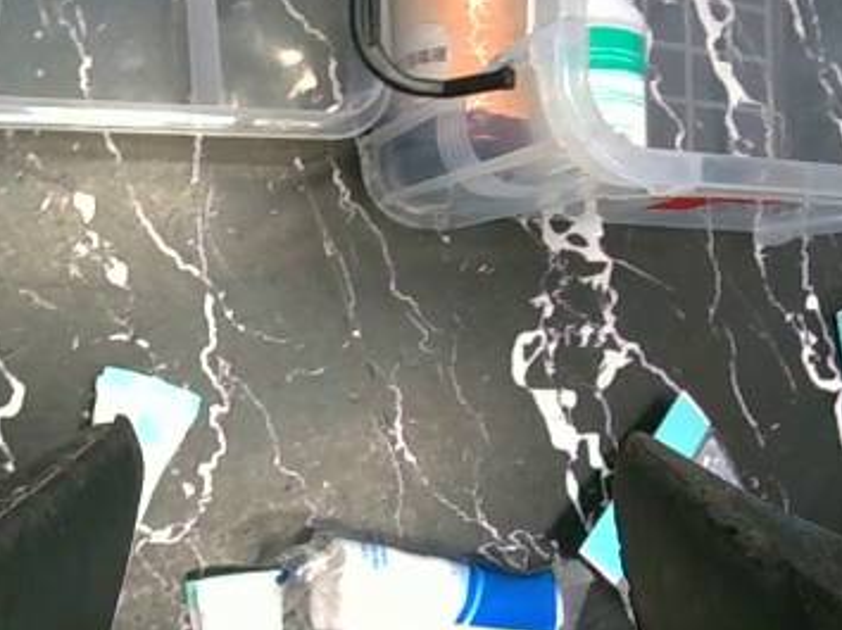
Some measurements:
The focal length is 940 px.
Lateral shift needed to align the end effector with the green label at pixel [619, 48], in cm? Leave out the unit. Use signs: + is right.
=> 7.8
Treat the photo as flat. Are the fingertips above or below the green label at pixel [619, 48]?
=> below
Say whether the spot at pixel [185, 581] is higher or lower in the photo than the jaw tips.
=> lower
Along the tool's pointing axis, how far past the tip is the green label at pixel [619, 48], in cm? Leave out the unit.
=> 18.6
